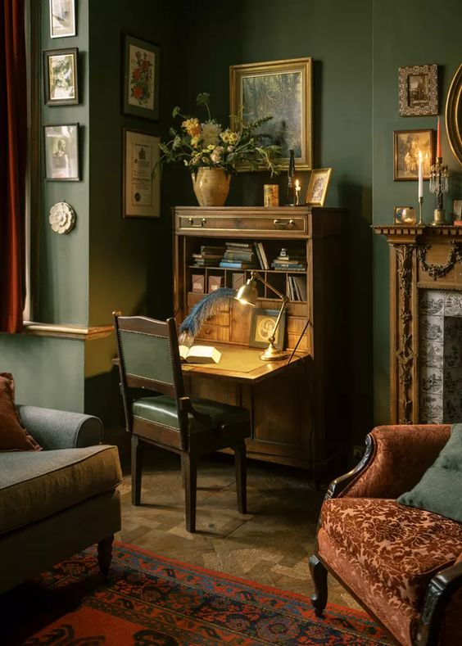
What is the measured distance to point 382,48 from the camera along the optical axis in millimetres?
3984

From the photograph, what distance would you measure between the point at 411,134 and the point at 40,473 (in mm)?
2521

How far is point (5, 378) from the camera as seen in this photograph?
3.46 meters

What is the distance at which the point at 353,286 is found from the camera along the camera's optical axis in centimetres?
442

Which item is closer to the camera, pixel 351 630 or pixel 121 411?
pixel 351 630

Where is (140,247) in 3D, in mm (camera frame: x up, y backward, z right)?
(466, -4711, -560)

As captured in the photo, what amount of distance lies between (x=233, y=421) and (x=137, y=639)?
4.14 ft

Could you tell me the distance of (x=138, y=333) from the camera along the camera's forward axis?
3627mm

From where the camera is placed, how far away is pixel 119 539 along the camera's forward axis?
3.50 m

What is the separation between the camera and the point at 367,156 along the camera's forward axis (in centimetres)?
432

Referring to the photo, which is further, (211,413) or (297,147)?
(297,147)

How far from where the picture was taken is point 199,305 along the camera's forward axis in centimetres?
427

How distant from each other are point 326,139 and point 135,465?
215 cm

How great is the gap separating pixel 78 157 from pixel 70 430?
1725 mm

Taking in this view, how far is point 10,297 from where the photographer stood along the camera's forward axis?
4.32 metres

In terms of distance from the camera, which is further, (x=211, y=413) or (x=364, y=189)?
(x=364, y=189)

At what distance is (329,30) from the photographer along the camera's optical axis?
437 centimetres

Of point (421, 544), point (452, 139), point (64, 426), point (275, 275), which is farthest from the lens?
point (275, 275)

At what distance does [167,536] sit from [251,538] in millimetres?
386

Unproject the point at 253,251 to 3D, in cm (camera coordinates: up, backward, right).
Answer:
(42, -448, 13)

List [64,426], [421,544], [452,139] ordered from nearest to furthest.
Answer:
[421,544], [64,426], [452,139]

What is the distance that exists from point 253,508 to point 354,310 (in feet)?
4.28

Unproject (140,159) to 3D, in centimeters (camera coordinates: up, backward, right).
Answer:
(99, -462, -55)
